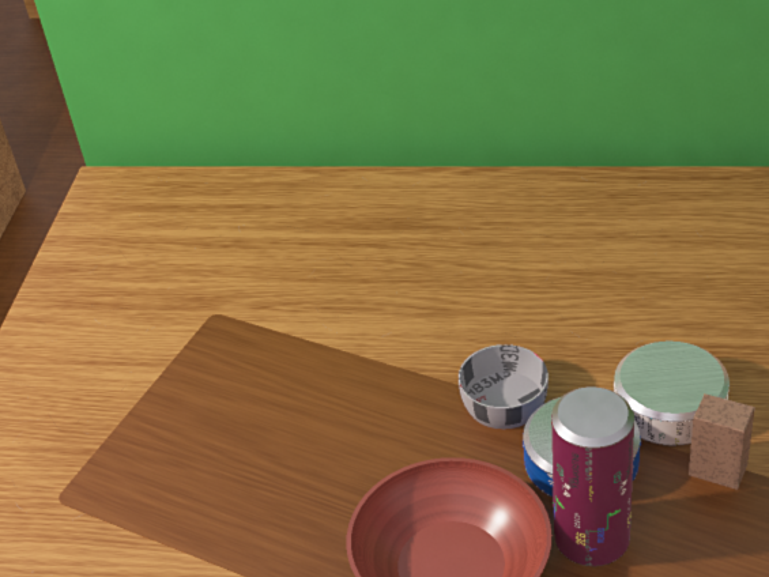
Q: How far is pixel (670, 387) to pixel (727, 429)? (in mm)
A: 79 mm.
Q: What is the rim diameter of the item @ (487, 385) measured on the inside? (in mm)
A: 67 mm.
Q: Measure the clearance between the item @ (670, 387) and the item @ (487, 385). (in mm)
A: 51 mm.
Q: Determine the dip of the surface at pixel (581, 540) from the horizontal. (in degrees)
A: 90 deg.
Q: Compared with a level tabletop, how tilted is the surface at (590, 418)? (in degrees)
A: 0 deg.
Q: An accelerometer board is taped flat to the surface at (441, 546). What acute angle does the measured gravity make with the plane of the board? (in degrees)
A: 90 deg.
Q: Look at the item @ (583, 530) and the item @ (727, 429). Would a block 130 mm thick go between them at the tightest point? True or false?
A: False.
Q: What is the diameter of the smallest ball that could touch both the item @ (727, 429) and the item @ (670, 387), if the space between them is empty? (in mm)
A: 6 mm.
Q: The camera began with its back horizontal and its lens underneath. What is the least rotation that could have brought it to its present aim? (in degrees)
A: 49 deg.
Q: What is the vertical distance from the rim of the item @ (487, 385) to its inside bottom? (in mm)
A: 26 mm.
